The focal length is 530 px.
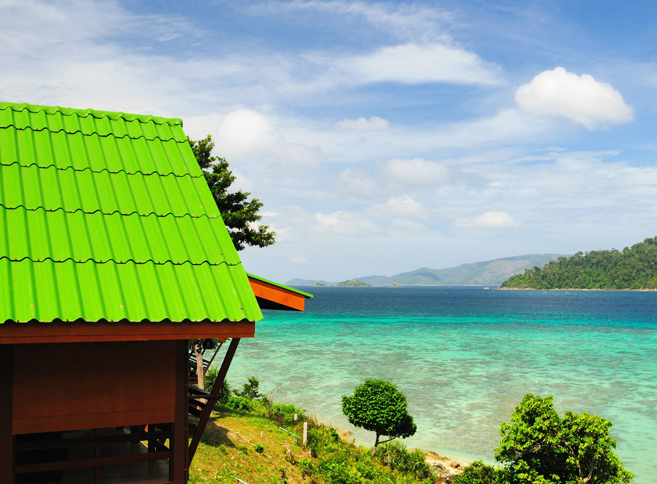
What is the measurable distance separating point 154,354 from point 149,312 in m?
1.26

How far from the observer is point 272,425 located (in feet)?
78.9

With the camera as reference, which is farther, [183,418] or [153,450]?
[153,450]

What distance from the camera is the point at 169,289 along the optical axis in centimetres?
575

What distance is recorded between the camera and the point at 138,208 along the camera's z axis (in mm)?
6609

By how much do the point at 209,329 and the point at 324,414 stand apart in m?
35.2

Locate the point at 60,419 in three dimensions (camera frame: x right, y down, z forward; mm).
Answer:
(-2997, 1977, 5867)

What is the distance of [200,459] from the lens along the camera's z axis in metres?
16.3

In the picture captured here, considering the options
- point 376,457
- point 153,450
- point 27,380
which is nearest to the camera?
point 27,380

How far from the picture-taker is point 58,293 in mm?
5238

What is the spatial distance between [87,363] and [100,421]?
67 cm

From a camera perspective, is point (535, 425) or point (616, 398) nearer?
point (535, 425)

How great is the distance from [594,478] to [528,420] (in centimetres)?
244

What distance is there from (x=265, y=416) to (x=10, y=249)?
22290 millimetres

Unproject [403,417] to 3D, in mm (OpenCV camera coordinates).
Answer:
(3756, 8776, 26234)

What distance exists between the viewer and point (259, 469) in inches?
707

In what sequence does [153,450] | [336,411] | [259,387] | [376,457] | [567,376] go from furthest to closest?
[567,376] → [259,387] → [336,411] → [376,457] → [153,450]

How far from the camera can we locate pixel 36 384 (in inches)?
230

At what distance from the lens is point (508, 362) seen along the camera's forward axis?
65.5m

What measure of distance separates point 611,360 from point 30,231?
75864 millimetres

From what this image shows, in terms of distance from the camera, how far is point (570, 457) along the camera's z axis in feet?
54.2

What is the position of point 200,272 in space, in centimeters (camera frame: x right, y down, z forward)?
(-147, 35, 604)

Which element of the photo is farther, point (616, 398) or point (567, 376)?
point (567, 376)
